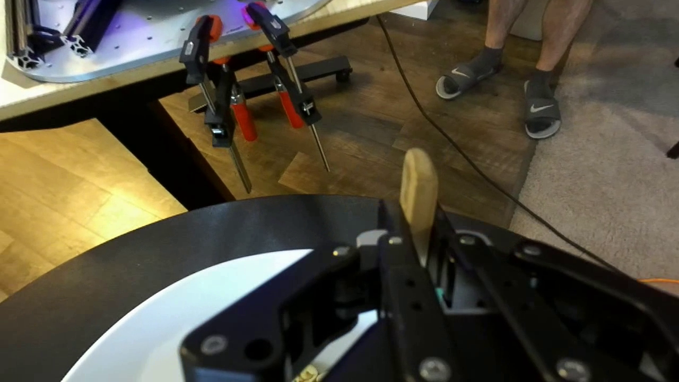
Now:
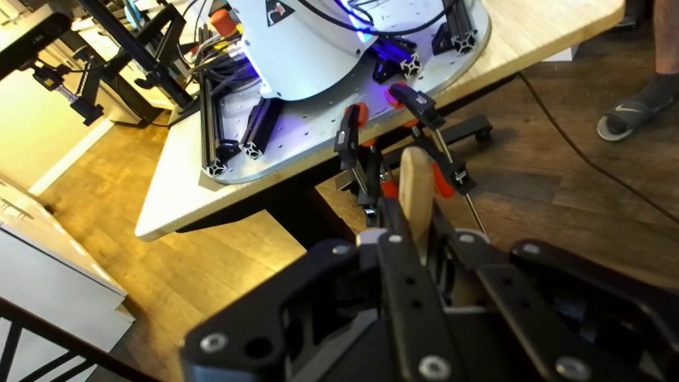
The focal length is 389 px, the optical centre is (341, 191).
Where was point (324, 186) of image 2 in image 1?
[174, 105]
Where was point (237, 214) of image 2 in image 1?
[56, 120]
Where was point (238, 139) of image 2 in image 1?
[61, 29]
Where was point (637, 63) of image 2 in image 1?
[474, 35]
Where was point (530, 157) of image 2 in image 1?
[380, 103]
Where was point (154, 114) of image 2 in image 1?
out of view
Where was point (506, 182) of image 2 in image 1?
[357, 124]
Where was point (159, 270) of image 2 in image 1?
out of view
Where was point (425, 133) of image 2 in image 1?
[280, 61]
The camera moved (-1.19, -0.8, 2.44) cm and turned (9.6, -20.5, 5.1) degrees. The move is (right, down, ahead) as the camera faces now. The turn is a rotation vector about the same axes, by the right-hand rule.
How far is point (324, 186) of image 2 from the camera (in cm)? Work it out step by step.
Match in image 1: (174, 105)
Lens distortion: small
With the camera's turn undone = (174, 105) rotated by (-9.6, 20.5, -5.1) degrees = (321, 184)
Shift in x = 321 − 324 = -3 px, too small to triangulate
Depth ≈ 187.2 cm
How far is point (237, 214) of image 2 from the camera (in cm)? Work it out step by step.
Match in image 1: (56, 120)
Lens distortion: small
With the camera's turn undone = (56, 120) rotated by (-9.6, 20.5, -5.1) degrees = (232, 208)
Shift in y = 208 − 214 = -6 px, too small to triangulate
Depth ≈ 56.8 cm
